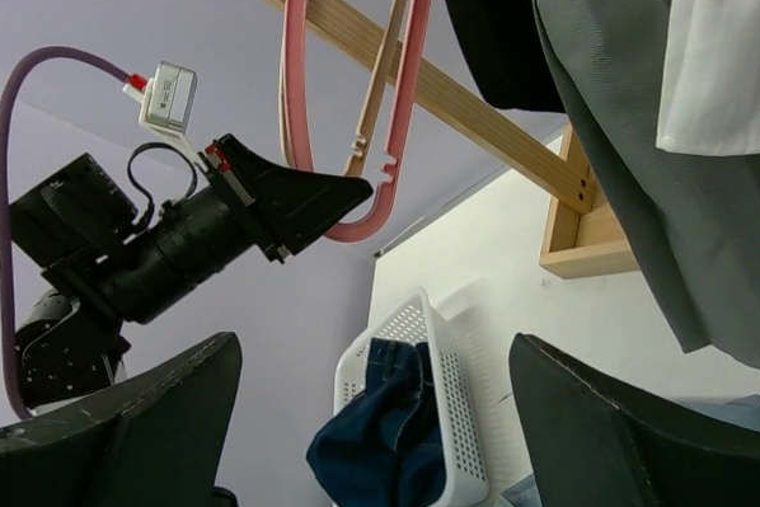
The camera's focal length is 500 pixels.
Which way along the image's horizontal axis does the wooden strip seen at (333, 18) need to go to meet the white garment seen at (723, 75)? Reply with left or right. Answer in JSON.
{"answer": "right"}

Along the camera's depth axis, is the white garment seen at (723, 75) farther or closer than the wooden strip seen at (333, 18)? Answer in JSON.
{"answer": "closer"}

